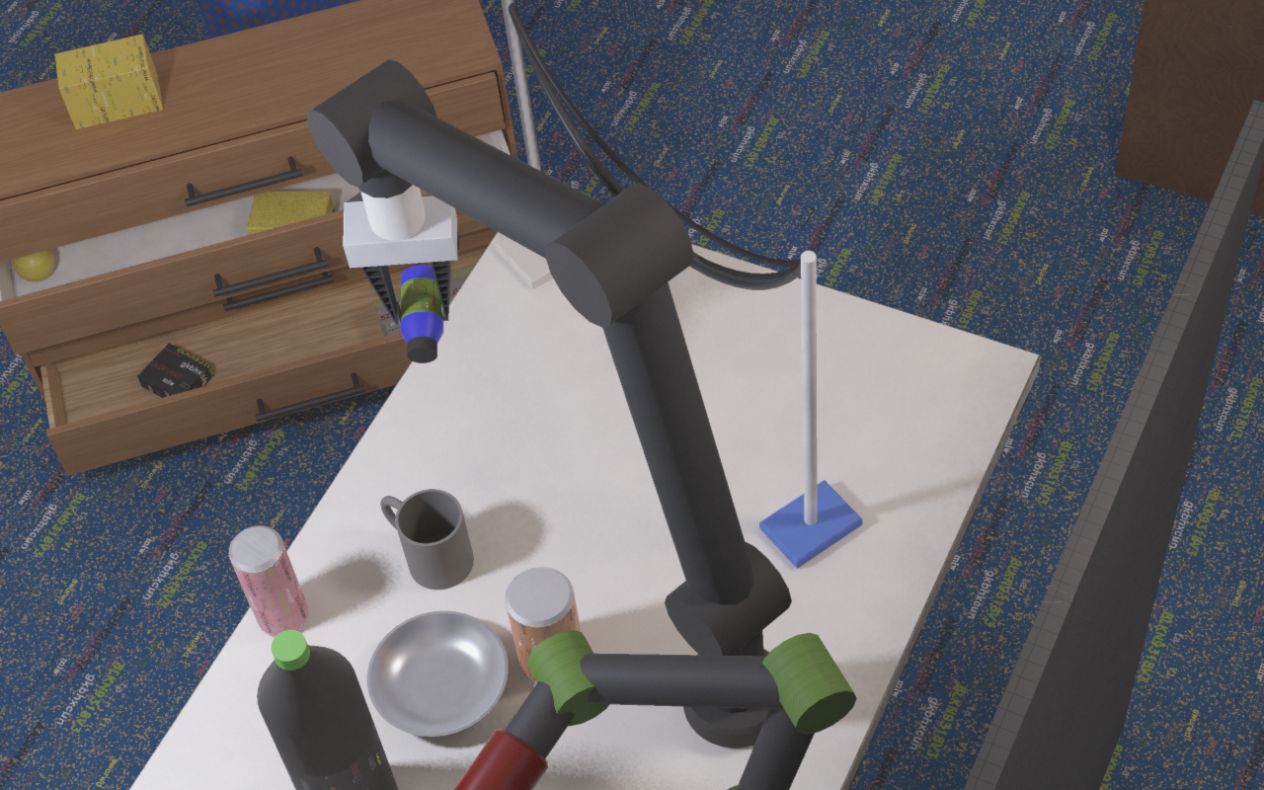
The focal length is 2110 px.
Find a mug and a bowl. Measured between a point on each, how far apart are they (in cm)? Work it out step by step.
Mug: pixel (432, 537), depth: about 218.4 cm
Bowl: pixel (437, 673), depth: about 208.8 cm
Difference across the image: about 12.9 cm
Depth difference = 218.4 - 208.8 = 9.6 cm
Distance = sqrt(difference across the image^2 + depth difference^2) = sqrt(12.9^2 + 9.6^2) = 16.1 cm
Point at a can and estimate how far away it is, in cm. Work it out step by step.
Position in the image: (539, 609)
Edge pixels: (511, 630), (577, 614)
Span in pixels = sqrt((577 - 511)^2 + (630 - 614)^2) = 68 px
True span: about 6.4 cm
Depth = focal length * true span / span in pixels = 2110 * 6.4 / 68 = 198.6 cm
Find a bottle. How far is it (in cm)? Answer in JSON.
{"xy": [421, 313], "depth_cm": 207.2}
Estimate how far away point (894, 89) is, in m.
3.539
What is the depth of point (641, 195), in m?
1.607
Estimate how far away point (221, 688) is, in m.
2.101
